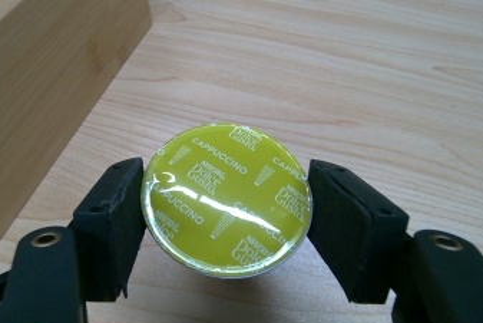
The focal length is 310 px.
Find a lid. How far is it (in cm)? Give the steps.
Pixel: (227, 200)
Opposite edges: (142, 201), (311, 201)
Size in the image = 311 − 142 = 169 px
Actual size ≈ 4.5 cm
Depth = focal length × actual size ÷ size in the image = 310 × 4.5 ÷ 169 = 8.3 cm
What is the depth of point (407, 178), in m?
0.158
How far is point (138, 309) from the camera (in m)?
0.133
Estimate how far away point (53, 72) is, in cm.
15.6
